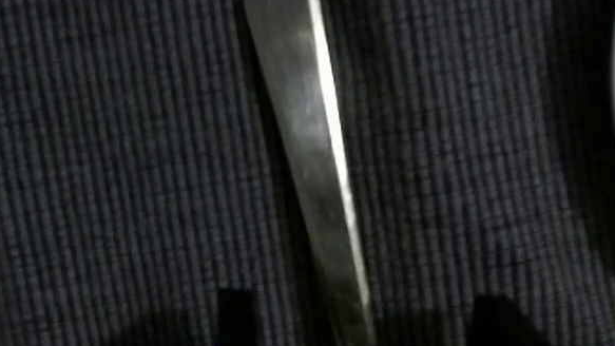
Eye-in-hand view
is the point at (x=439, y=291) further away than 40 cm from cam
No

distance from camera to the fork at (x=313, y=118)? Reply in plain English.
Its depth is about 17.6 cm.

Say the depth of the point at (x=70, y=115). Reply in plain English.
Approximately 17.8 cm.

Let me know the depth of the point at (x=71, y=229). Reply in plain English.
17.8 cm.

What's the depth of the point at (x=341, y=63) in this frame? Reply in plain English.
17.7 cm or so.

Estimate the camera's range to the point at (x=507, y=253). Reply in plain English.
17.7 cm or so.

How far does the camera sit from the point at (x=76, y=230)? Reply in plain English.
Roughly 17.8 cm.

